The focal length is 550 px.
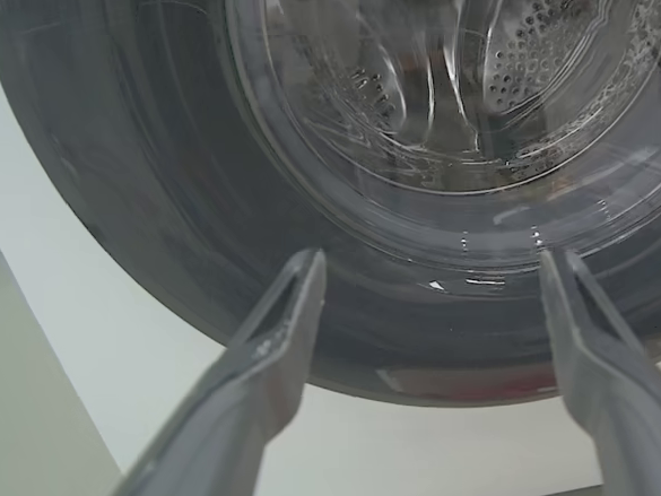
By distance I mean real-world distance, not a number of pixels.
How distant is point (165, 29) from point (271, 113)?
2.62 inches

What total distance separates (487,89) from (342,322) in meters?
0.171

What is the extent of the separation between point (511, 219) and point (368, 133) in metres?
0.113

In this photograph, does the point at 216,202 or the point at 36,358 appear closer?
the point at 216,202

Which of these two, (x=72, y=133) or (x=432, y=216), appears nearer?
(x=72, y=133)

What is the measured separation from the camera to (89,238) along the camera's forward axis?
335mm

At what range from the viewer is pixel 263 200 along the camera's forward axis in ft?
1.047

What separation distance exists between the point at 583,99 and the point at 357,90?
0.149m

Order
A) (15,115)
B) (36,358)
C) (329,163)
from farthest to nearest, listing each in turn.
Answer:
(36,358) → (329,163) → (15,115)

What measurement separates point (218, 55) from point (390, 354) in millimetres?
202

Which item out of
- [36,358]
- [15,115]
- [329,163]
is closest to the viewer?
[15,115]

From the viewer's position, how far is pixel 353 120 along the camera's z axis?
33.0 cm

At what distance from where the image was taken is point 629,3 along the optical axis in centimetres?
30.3

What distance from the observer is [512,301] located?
0.357m

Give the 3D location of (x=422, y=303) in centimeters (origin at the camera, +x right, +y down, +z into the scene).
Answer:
(5.9, 3.6, 35.3)

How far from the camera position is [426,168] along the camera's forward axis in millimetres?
352

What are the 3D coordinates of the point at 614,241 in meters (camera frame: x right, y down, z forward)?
(0.192, -0.005, 0.350)

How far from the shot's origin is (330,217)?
337 millimetres

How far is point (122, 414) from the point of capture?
0.425m

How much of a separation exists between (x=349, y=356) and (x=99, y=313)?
0.156m

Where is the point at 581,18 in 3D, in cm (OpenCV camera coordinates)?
(14.9, -13.8, 31.0)

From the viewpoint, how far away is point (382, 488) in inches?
19.63
